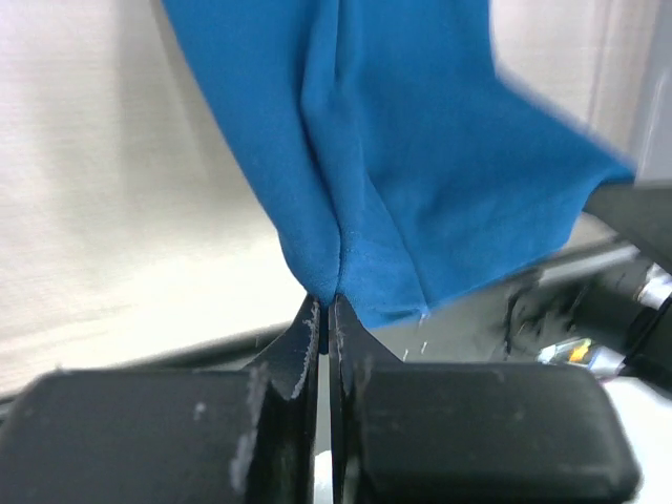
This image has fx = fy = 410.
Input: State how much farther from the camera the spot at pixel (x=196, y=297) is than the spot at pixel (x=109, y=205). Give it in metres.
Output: 0.034 m
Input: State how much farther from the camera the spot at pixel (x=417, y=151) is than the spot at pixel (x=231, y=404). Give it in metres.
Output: 0.197 m
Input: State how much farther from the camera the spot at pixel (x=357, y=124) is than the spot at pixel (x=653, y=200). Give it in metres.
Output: 0.048 m
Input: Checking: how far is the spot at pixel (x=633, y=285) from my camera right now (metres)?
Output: 0.432 m
